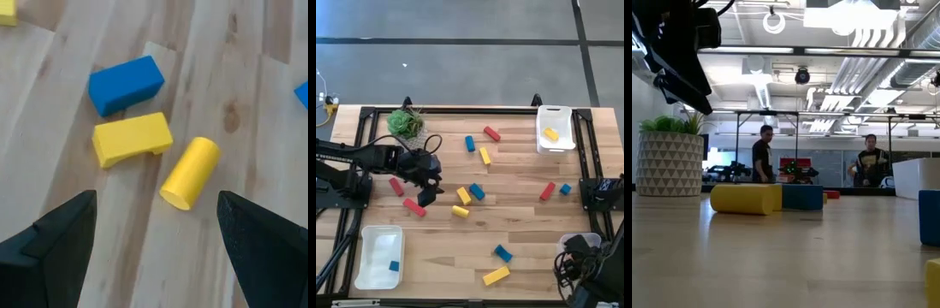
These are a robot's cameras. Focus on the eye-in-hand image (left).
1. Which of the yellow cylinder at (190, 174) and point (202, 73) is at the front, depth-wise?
the yellow cylinder at (190, 174)
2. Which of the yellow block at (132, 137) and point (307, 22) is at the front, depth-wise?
the yellow block at (132, 137)
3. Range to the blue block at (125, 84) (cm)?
23.4 centimetres
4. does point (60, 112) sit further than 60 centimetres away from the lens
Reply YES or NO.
NO
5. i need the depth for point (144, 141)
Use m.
0.225 metres
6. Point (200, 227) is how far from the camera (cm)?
24.8 centimetres
